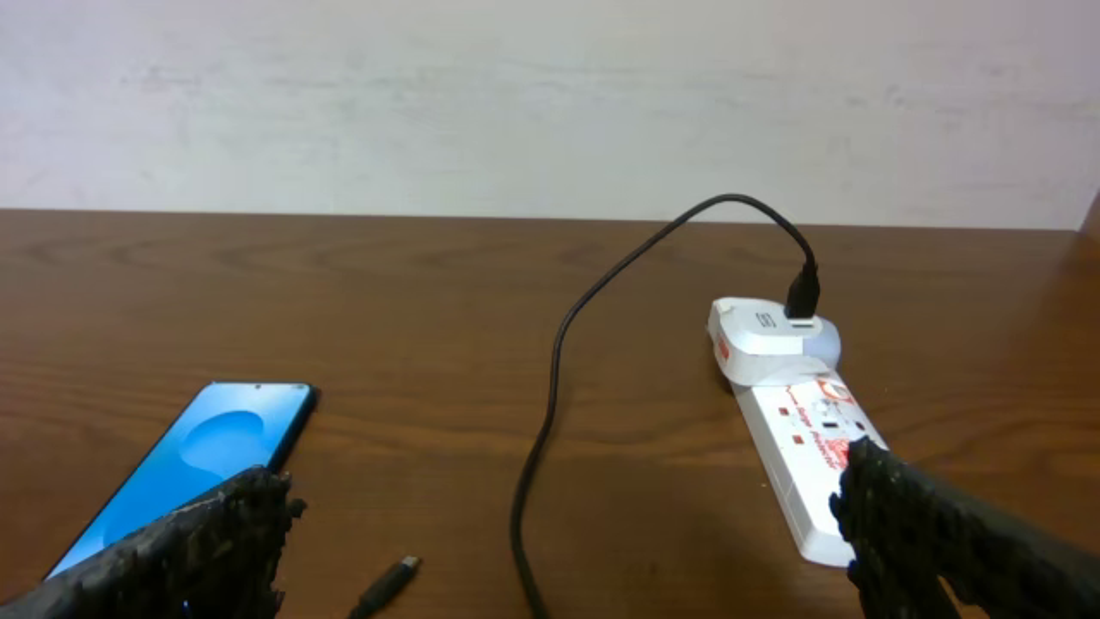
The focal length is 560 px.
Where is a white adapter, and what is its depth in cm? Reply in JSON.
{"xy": [777, 353], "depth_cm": 32.5}
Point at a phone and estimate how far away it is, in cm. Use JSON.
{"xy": [234, 430], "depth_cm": 32.3}
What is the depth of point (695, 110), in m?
0.545
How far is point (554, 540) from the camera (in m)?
0.274
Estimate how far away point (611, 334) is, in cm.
42.6
